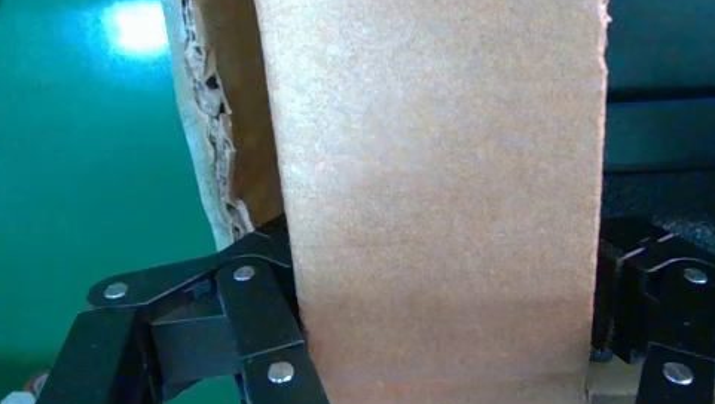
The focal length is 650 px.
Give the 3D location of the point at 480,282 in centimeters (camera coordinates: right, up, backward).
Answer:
(2.2, -1.4, -11.5)

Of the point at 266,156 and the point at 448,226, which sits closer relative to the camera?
the point at 448,226

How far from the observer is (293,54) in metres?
0.102

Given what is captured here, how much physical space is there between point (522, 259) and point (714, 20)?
0.315 meters

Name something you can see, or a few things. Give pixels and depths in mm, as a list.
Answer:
- small box (437, 134): 105 mm

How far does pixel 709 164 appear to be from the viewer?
0.356 m

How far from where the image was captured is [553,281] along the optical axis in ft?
0.374

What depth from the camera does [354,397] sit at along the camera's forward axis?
12.6 centimetres

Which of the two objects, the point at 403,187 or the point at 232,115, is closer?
the point at 403,187

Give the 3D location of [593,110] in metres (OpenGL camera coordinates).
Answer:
(0.038, 0.015, -0.102)

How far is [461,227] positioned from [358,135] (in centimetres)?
2.4

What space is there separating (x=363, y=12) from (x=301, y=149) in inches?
0.97

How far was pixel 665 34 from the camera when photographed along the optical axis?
0.358 metres

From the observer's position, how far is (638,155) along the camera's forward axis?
36.3 cm

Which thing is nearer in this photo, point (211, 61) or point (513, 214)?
point (513, 214)

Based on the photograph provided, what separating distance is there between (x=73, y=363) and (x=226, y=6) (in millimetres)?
91

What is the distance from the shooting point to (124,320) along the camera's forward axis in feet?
0.367

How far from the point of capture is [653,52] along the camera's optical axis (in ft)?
1.192
